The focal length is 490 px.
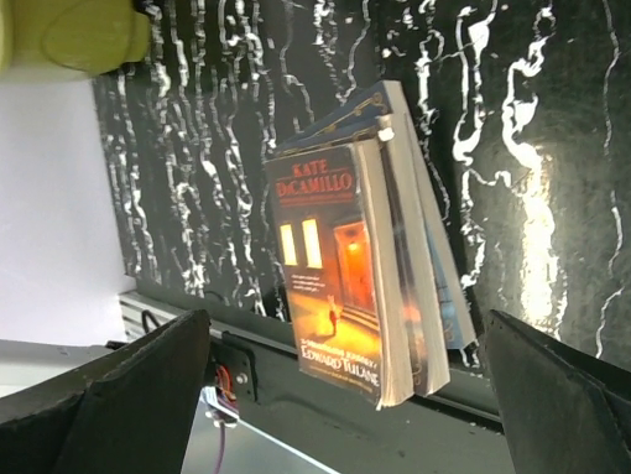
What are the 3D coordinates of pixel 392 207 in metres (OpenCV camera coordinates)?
(0.056, -0.021, 0.349)

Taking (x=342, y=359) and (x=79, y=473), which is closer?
(x=79, y=473)

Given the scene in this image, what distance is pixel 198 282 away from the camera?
2.224ft

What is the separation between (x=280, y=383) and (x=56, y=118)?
0.563 m

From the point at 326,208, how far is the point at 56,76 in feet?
1.558

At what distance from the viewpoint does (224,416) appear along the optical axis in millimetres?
694

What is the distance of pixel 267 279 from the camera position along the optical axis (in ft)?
1.828

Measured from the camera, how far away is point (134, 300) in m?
0.856

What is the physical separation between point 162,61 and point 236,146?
179 mm

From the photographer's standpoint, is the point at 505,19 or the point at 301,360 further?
the point at 301,360

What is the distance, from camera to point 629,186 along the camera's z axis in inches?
10.76

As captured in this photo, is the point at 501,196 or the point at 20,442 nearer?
the point at 20,442

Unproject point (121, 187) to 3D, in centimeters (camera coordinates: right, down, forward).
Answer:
(-30.9, -7.9, 80.0)

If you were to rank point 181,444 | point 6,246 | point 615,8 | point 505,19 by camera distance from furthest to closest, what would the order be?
point 6,246 > point 505,19 > point 615,8 > point 181,444

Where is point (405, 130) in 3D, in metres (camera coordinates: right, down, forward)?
(0.065, -0.076, 0.348)

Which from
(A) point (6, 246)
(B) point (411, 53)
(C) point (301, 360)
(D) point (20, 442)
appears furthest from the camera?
(A) point (6, 246)

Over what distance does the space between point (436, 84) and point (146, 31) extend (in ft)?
1.446

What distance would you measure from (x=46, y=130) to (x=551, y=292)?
2.555 feet

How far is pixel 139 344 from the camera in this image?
4.50 inches

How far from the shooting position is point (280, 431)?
595 mm

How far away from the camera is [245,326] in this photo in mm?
615

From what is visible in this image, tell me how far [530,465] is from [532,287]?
24.5 centimetres

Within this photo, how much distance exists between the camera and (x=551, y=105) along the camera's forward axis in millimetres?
299
